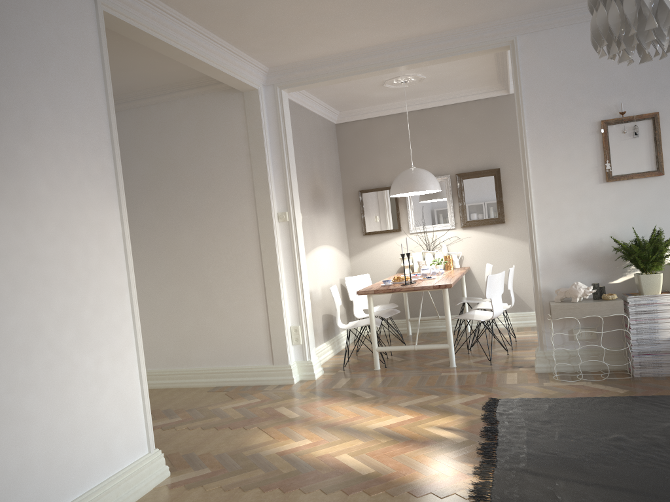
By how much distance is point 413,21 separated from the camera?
4331 millimetres

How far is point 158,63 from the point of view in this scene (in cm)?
465

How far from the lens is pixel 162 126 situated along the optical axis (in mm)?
5397

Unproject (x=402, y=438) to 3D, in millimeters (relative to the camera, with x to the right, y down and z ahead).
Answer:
(405, 1069, 3466)

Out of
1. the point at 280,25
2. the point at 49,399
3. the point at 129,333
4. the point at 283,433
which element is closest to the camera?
the point at 49,399

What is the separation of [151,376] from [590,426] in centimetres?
394

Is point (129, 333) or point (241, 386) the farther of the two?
point (241, 386)

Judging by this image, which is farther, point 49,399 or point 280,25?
point 280,25

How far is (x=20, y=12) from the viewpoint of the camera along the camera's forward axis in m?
2.62

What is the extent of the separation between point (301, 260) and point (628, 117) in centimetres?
286

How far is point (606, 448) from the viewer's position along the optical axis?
300 centimetres

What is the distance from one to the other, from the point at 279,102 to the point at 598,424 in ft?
11.8

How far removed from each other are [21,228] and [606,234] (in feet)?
12.9

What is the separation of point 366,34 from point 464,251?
3.15m

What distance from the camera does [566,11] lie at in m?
4.37

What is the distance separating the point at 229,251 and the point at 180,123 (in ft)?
4.16

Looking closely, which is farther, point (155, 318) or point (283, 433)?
point (155, 318)

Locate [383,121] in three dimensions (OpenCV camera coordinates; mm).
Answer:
(592, -1690, 7049)

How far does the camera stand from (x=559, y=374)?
4.44m

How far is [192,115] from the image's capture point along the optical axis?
5.29 metres

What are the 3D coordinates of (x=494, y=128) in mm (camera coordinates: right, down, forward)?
(1840, -1517, 6673)

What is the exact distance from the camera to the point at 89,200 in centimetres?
293

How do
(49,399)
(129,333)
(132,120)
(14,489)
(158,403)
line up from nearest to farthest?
(14,489)
(49,399)
(129,333)
(158,403)
(132,120)
